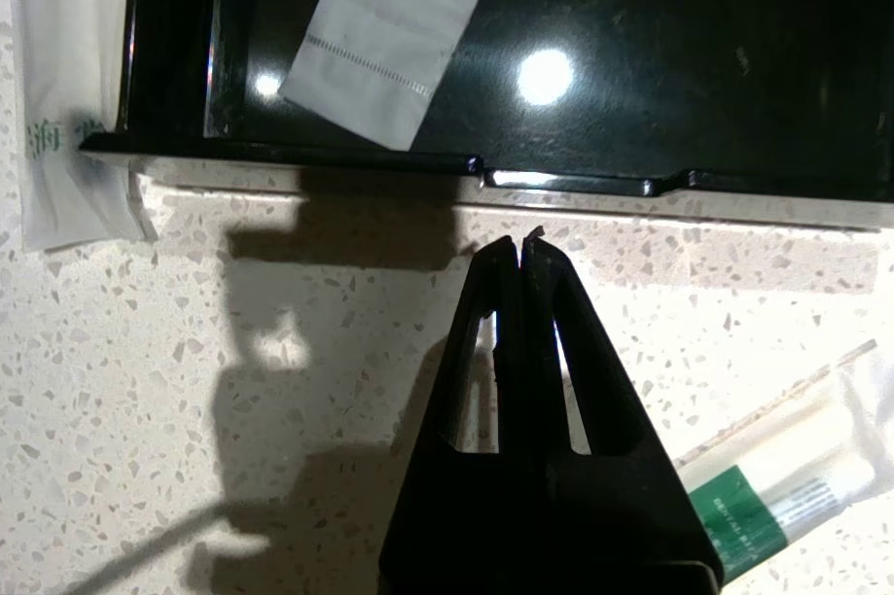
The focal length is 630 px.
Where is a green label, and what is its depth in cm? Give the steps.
Position in the image: (740, 524)
Opposite edges: (708, 481), (758, 562)
Size in pixels = √((758 - 708)² + (562 - 481)²) = 95 px
Physical size ≈ 2.5 cm
Depth = focal length × physical size / size in pixels = 630 × 2.5 / 95 = 16.6 cm
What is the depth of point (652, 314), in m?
0.191
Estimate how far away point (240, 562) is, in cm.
18.6
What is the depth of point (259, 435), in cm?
18.7
